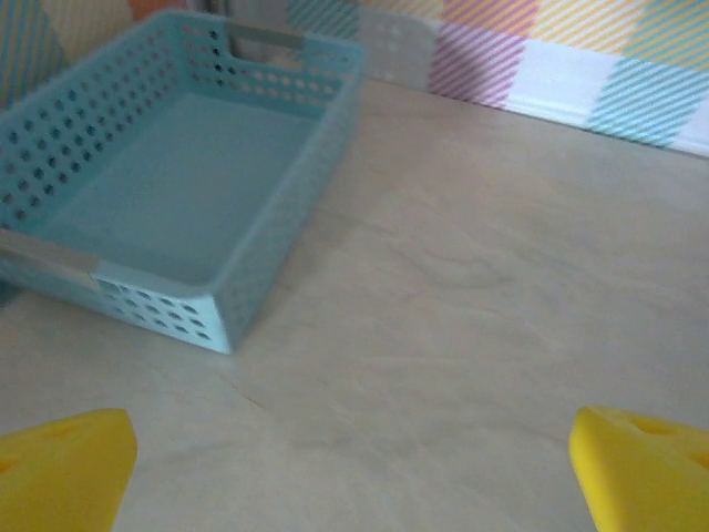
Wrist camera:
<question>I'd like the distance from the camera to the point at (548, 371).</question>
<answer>28 cm.</answer>
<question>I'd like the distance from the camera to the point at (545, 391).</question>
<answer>27 cm.</answer>
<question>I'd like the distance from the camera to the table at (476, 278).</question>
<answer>33 cm.</answer>
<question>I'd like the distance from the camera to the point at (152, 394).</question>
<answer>26 cm.</answer>
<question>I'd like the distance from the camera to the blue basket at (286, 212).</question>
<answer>28 cm.</answer>
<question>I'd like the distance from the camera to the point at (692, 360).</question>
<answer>29 cm.</answer>
